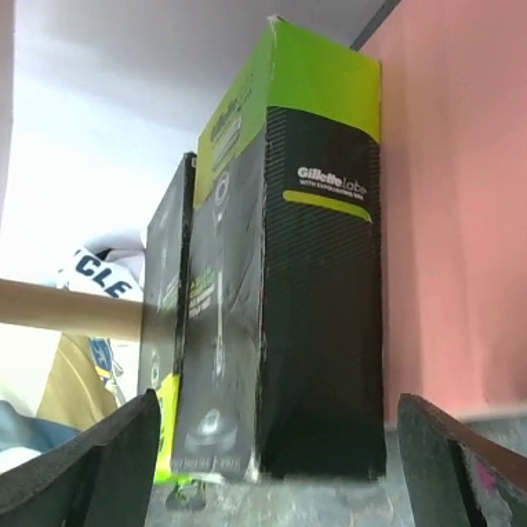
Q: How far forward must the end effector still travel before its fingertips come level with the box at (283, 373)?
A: 2.7 centimeters
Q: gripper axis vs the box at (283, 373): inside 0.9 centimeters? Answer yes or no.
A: no
